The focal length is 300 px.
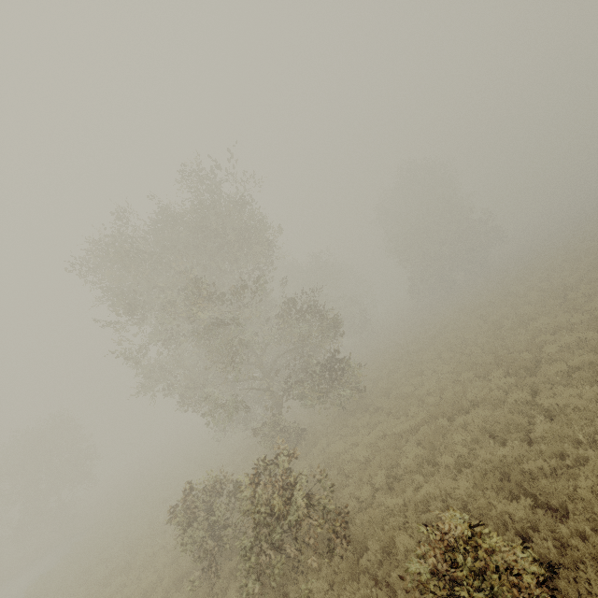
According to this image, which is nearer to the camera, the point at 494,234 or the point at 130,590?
the point at 130,590

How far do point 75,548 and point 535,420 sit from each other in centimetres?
2982

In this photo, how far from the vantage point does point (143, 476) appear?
3419 centimetres

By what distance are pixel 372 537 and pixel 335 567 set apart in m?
1.12

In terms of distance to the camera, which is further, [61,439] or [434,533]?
[61,439]

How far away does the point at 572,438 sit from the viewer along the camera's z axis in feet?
23.5

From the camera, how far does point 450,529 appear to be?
15.2 feet

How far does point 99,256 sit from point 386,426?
16.5m

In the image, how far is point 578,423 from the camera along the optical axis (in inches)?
291

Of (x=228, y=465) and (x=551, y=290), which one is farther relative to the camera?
(x=228, y=465)

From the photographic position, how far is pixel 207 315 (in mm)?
13023

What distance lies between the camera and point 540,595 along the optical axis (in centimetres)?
405

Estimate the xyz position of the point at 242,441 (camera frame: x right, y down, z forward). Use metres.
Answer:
(-4.62, 11.65, 24.44)

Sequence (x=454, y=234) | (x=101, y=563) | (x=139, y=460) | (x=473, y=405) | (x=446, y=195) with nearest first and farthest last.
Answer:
(x=473, y=405) < (x=101, y=563) < (x=454, y=234) < (x=446, y=195) < (x=139, y=460)

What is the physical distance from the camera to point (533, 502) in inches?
238

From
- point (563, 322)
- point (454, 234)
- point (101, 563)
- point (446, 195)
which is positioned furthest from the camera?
point (446, 195)

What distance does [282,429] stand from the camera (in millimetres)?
16125

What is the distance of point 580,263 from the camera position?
19.2m

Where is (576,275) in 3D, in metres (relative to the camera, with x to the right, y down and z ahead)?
(16.13, -1.39, 17.41)
